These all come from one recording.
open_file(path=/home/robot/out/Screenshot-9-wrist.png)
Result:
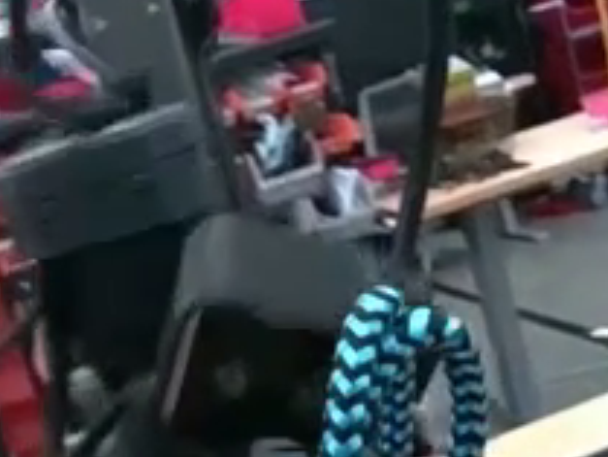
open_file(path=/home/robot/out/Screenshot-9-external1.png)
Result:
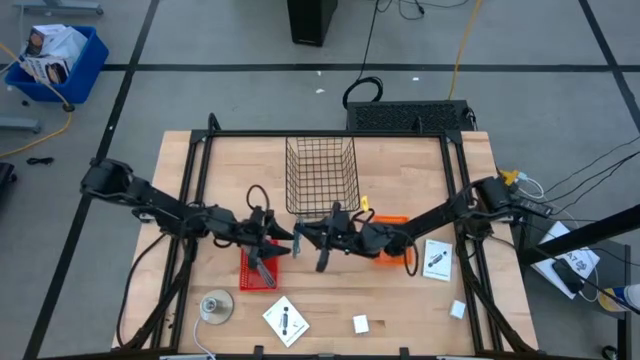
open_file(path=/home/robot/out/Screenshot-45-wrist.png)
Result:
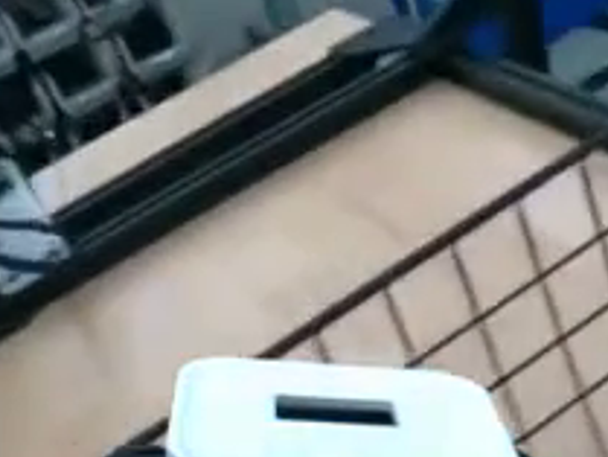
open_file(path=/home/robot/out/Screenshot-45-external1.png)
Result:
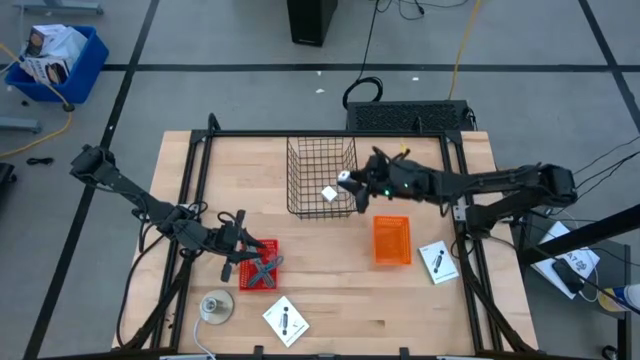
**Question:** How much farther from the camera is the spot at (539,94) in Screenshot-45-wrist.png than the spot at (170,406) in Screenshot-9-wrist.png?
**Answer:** 37 centimeters

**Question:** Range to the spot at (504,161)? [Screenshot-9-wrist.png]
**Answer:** about 241 centimeters

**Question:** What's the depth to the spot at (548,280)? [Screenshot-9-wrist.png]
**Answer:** about 381 centimeters

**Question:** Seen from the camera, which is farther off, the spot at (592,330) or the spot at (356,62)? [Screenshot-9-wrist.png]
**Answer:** the spot at (356,62)

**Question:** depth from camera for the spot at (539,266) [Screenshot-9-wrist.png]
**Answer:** about 404 centimeters

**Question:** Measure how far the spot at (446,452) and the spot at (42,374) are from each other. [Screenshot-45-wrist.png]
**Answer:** about 48 centimeters

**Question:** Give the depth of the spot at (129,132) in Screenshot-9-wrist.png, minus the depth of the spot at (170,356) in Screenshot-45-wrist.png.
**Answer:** -26 centimeters

